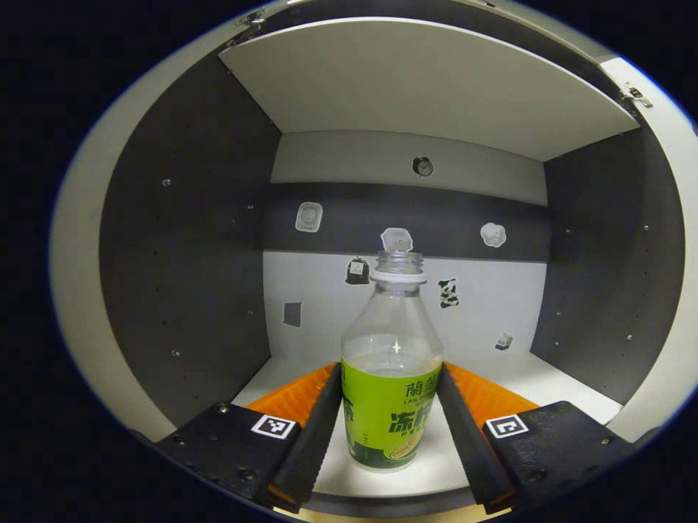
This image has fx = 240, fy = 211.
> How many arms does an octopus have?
An octopus has eight arms.
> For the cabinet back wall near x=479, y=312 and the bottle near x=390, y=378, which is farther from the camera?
The cabinet back wall.
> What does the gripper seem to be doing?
grasping or placing a bottle
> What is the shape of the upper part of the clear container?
It tapers upward from a wide body to a narrow, round neck.
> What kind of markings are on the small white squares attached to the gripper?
black-and-white square marker patterns
